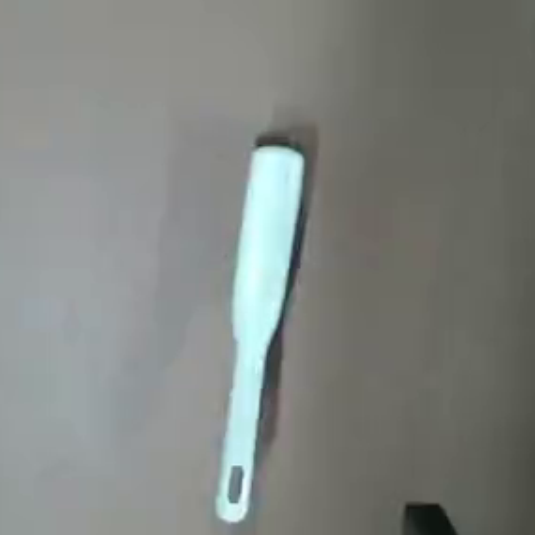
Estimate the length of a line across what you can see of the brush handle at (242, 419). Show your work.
Real span ~ 12.8 cm
Opposite edges: (230, 522), (251, 347)
Apparent span = sqrt((251 - 230)**2 + (522 - 347)**2) = 176 px
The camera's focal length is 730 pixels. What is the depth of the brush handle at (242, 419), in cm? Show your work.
Depth = focal length * real span / apparent span = 730 * 12.8 / 176 = 53.1 cm
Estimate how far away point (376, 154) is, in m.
0.574
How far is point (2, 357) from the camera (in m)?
0.601
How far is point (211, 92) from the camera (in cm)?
56.5
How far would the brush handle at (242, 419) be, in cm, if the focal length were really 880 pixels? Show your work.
Depth = focal length * real span / apparent span = 880 * 12.8 / 176 = 64.0 cm
